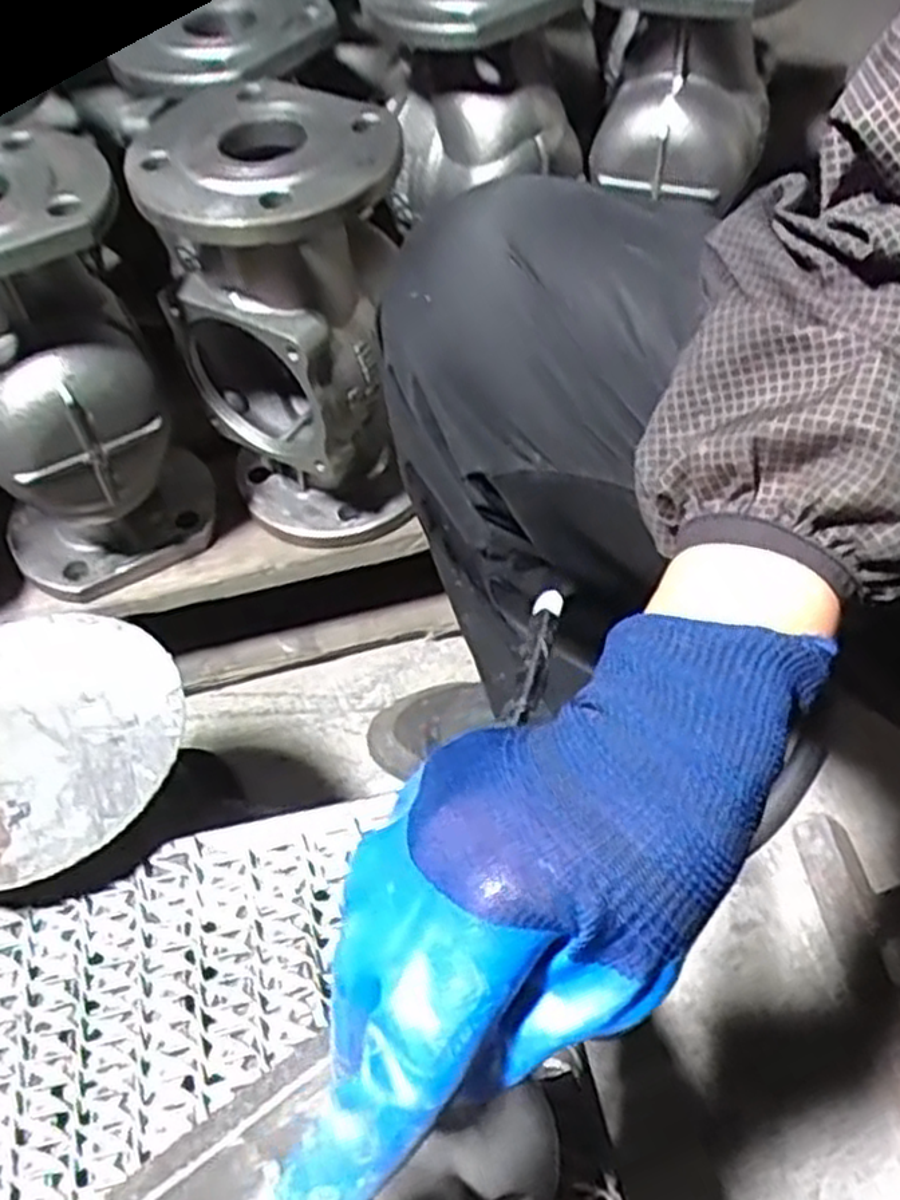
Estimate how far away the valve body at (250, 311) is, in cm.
64.2
